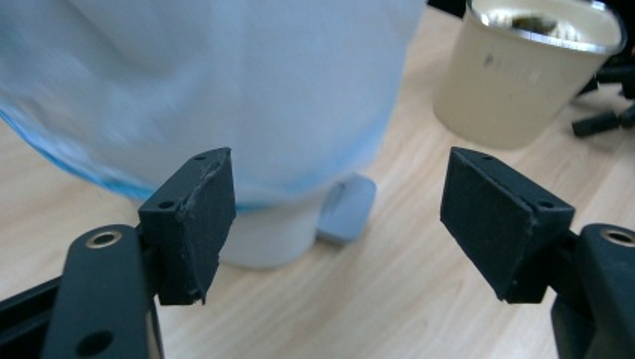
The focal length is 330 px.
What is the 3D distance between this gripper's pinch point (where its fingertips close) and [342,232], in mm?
156

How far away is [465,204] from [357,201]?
18.3 centimetres

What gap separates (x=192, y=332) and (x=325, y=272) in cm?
10.7

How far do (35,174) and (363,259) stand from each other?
316mm

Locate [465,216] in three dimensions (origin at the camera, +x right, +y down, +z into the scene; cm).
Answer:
(4.3, 1.1, 9.4)

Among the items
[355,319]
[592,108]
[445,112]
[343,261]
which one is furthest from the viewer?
[592,108]

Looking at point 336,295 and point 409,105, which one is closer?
point 336,295

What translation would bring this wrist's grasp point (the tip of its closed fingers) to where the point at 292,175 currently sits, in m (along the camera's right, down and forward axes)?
(-0.018, 0.002, 0.067)

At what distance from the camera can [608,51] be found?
0.917 ft

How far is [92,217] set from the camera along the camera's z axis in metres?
0.28

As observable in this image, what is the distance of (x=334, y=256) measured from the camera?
0.28 m

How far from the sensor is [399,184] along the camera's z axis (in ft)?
1.09

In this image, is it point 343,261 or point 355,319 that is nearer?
point 355,319

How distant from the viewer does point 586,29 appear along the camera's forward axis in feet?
1.14

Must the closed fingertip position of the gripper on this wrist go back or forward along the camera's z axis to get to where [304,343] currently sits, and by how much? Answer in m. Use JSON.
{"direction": "forward", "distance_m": 0.122}

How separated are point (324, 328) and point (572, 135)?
1.319 feet

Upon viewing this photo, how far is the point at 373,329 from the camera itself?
0.24 metres

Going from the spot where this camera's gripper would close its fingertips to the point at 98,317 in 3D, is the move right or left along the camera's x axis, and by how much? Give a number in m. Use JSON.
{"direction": "left", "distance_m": 0.038}

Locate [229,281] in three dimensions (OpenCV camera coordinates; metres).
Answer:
(-0.069, 0.081, 0.256)

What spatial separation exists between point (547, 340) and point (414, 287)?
0.10 metres

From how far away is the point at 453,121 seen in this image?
0.39 m

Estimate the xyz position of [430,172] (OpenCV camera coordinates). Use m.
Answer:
(0.121, -0.008, 0.348)

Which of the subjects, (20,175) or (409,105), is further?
(409,105)

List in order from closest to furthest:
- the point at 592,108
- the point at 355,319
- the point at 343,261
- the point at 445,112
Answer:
the point at 355,319, the point at 343,261, the point at 445,112, the point at 592,108

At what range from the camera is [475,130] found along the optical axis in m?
0.37

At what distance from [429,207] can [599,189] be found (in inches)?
7.96

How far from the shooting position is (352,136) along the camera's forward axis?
0.609 feet
